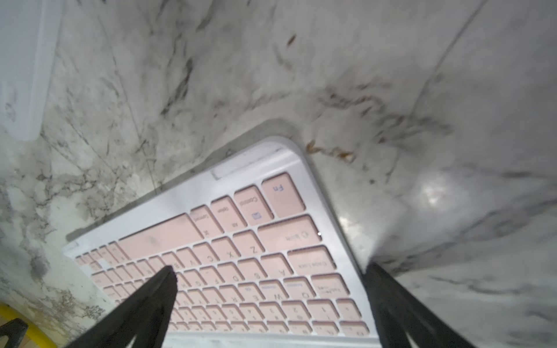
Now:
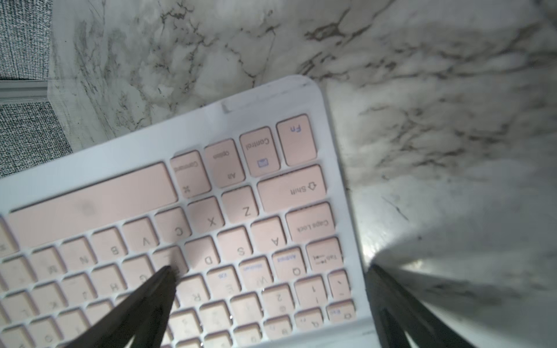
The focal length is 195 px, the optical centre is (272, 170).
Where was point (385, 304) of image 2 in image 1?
on the gripper
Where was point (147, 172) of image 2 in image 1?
moved
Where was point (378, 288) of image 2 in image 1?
on the gripper
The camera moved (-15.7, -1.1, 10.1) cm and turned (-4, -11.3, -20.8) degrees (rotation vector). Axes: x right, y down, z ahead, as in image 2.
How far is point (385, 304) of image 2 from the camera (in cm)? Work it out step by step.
Match in image 1: it moves with the camera, so can't triangulate
Depth by eye ≈ 8.1 cm
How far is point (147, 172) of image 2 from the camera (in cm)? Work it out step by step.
Match in image 1: it moved, so can't triangulate
Depth by eye ≈ 9.3 cm
